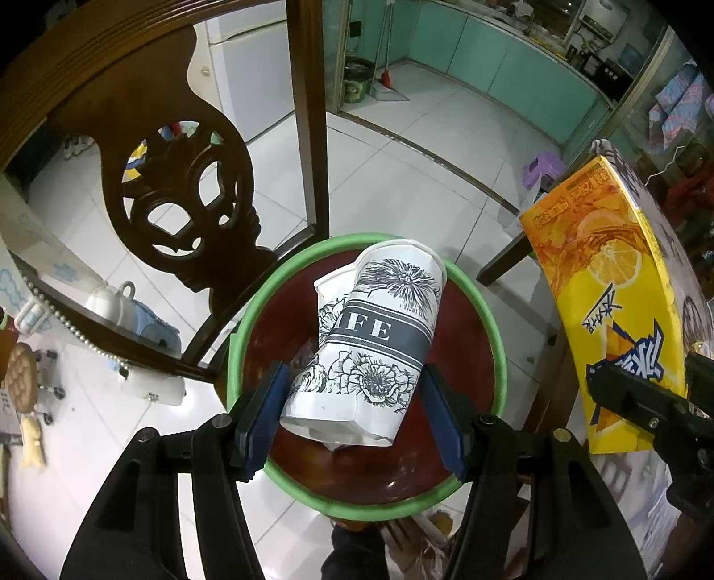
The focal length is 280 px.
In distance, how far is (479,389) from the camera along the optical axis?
0.735ft

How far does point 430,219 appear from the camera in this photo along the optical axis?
1.108 m

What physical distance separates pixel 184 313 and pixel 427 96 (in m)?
2.054

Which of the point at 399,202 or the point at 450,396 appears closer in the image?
the point at 450,396

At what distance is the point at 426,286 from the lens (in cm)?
11.0

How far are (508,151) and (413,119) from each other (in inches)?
26.96

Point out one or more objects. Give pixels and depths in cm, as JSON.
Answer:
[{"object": "green-rimmed bin", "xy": [496, 339], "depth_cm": 22.4}, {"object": "crumpled white paper cup", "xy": [375, 339], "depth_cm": 9.5}]

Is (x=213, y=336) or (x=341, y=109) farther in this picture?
(x=341, y=109)

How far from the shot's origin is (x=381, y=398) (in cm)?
8.8

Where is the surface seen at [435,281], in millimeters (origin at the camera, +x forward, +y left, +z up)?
(115, -36, 5)

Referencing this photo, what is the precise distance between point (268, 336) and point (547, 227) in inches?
8.79

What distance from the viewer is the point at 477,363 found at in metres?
0.235

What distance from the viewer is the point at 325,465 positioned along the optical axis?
0.621ft

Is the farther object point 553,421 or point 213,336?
point 213,336

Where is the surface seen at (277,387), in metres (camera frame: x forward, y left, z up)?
(0.094, 0.027, -0.034)

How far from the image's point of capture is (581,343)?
0.084m

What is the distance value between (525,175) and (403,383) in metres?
1.782

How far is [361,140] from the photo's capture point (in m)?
1.267
